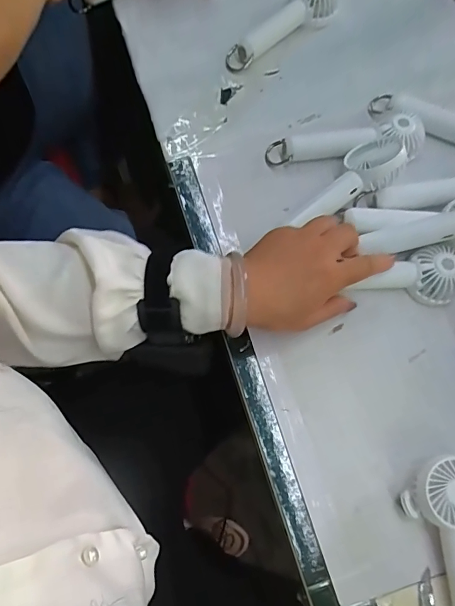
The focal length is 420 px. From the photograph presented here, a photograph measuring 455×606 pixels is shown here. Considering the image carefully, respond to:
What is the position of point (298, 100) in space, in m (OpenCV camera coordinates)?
(0.079, -0.223, 0.509)

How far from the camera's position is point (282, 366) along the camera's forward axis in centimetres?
38.7

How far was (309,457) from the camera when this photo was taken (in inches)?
14.17

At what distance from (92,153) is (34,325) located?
0.660 metres

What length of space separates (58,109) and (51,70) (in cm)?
9.1

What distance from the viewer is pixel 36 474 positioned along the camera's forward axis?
21.1 cm

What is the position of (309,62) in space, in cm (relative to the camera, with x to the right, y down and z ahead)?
(9.6, -27.7, 53.6)

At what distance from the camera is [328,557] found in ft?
1.065

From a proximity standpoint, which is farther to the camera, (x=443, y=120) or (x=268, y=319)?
(x=443, y=120)

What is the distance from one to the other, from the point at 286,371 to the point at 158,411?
0.295m

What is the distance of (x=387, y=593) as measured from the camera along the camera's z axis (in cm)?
31.5

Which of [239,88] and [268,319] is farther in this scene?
[239,88]

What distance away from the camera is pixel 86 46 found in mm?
647

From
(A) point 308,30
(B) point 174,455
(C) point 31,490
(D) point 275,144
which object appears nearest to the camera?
(C) point 31,490

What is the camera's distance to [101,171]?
37.89 inches

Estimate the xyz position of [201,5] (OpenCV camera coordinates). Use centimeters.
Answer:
(-3.3, -36.5, 57.6)

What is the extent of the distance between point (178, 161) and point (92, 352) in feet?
0.732

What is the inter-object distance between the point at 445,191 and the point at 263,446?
0.316 m

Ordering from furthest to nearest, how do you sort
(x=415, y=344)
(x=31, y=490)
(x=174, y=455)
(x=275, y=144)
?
(x=174, y=455), (x=275, y=144), (x=415, y=344), (x=31, y=490)

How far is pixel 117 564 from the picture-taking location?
0.224 metres

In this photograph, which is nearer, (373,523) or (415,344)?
(373,523)

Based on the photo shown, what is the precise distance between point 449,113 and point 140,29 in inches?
14.47

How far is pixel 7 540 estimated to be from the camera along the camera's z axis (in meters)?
0.187
